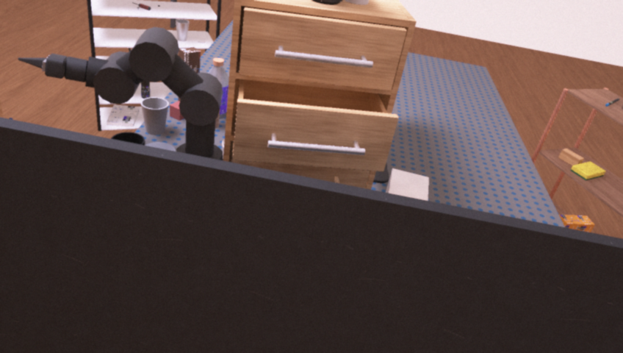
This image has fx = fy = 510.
range to the surface at 9,142 = 620 mm
camera-to-surface at 358,174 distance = 990 mm
range the surface at 402,143 to the cup at 154,115 = 733 mm
the cup at 154,115 camera range = 1337 mm
